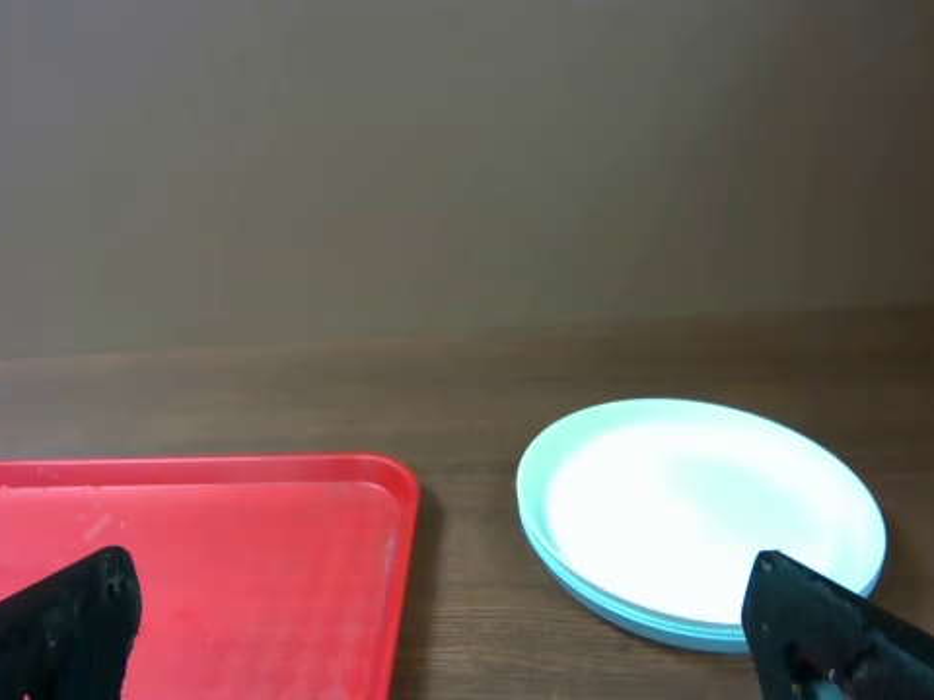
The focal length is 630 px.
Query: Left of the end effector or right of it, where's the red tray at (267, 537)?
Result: Relative to the end effector, the red tray at (267, 537) falls on the left.
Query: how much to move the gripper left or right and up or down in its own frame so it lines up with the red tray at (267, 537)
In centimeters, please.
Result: The sideways and vertical offset from the gripper's axis to the red tray at (267, 537) is 10.6cm to the left and 19.0cm down.
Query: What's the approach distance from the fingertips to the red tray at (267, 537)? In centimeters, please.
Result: Ignoring sideways offset, the red tray at (267, 537) is ahead of the fingertips along the approach axis by 22.5cm.
